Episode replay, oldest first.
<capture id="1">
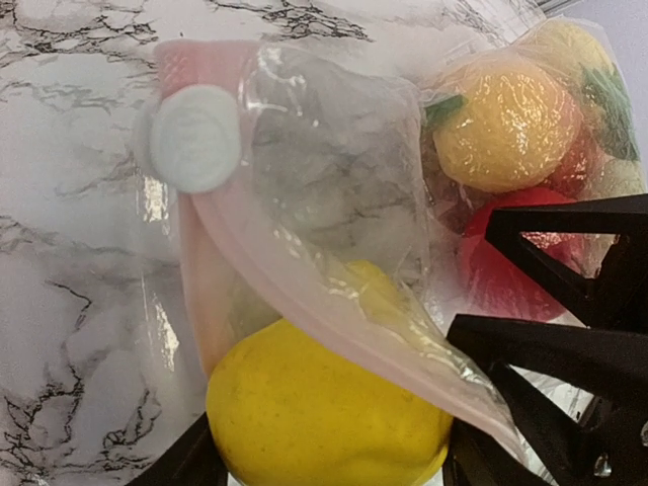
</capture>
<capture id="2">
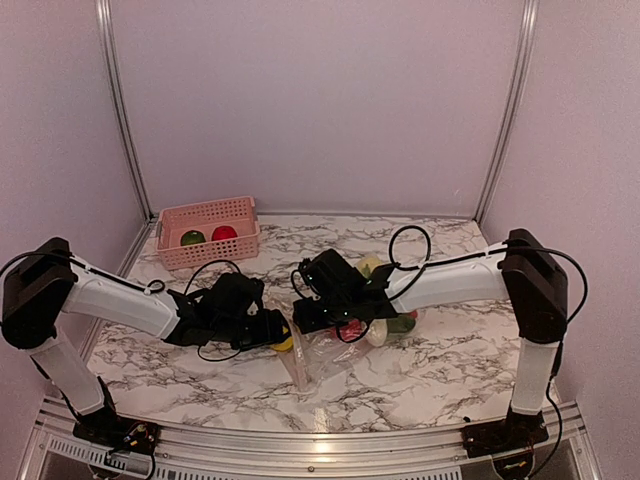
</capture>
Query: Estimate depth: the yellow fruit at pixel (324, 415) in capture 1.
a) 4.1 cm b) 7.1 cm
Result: b
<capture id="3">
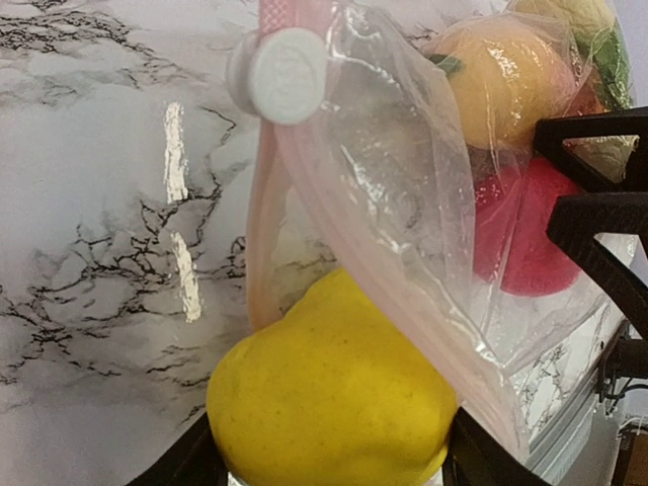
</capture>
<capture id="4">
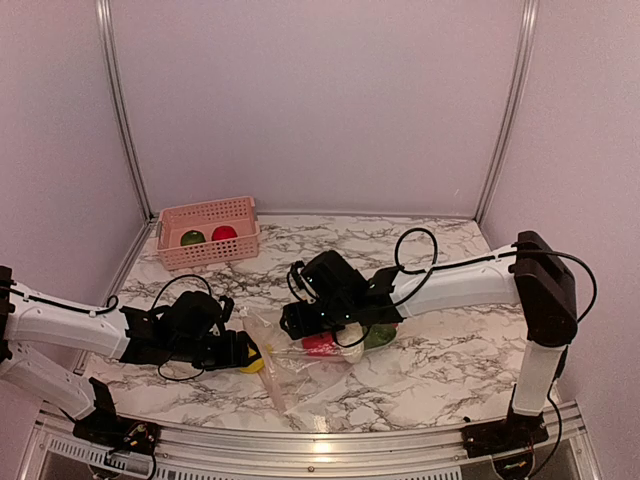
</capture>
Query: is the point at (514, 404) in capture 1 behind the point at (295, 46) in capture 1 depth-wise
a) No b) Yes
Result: a
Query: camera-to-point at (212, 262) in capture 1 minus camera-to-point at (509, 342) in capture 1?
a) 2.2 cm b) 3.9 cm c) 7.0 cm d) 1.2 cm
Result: b
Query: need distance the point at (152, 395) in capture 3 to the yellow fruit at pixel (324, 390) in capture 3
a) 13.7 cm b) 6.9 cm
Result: b
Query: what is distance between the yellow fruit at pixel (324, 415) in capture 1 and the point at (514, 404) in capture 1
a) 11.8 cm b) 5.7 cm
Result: b
